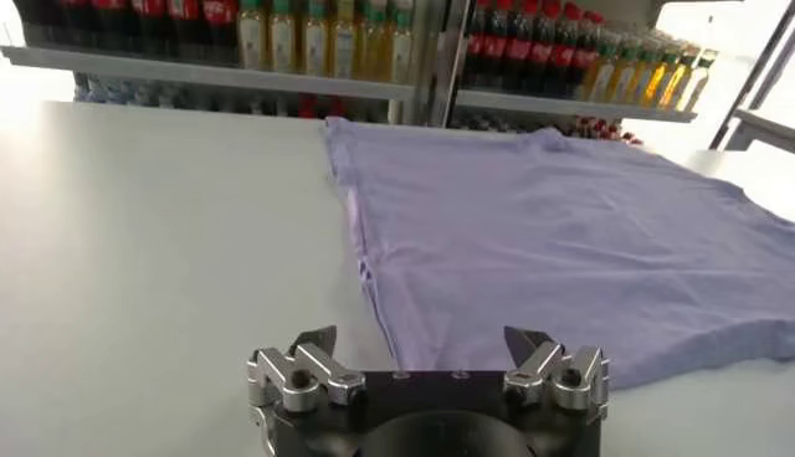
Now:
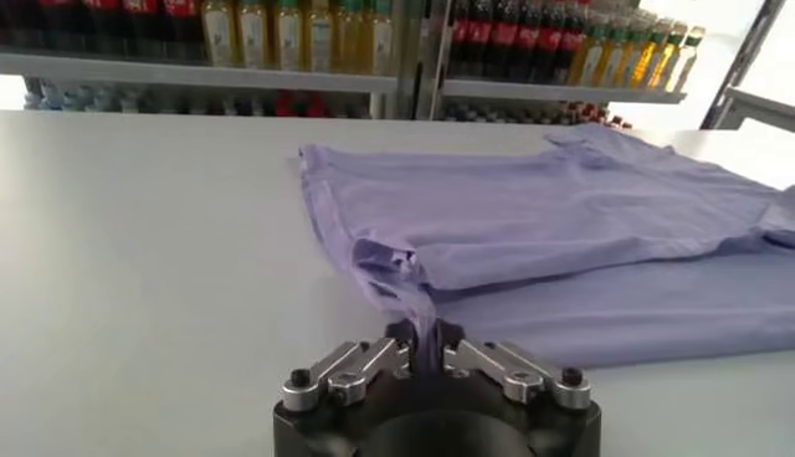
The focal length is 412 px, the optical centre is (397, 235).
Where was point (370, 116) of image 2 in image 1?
[388, 121]
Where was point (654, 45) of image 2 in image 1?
[665, 65]
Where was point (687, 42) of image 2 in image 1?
[699, 64]
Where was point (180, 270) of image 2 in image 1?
[215, 235]
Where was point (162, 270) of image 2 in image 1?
[200, 234]
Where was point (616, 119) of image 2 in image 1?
[627, 135]
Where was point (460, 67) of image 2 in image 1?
[474, 79]
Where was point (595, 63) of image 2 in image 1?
[607, 81]
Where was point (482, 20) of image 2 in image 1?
[497, 35]
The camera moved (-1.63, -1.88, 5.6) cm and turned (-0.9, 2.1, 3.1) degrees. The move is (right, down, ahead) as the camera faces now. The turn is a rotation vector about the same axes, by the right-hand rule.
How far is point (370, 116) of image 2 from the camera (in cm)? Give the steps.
Match in image 1: (388, 121)
Lens distortion: small
Without the rotation = (388, 121) rotated by (0.9, -2.1, -3.1) degrees = (366, 115)
Parallax in x = 366 - 370 = -4 px, too small to triangulate
Estimated depth ≈ 120.2 cm
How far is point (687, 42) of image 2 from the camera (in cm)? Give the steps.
Match in image 1: (699, 64)
Lens distortion: small
Without the rotation = (699, 64) rotated by (0.9, -2.1, -3.1) degrees = (669, 45)
Parallax in x = 669 - 687 = -18 px
Pixels from centre = 669 - 397 = 272 px
Depth = (focal length · move right - pixels from centre · move ahead) / parallax = (412 · (-1.63) - 272 · 5.6) / (-18) = (-671.56 - 1523.2) / (-18) = -2194.76 / (-18) = 121.9 cm
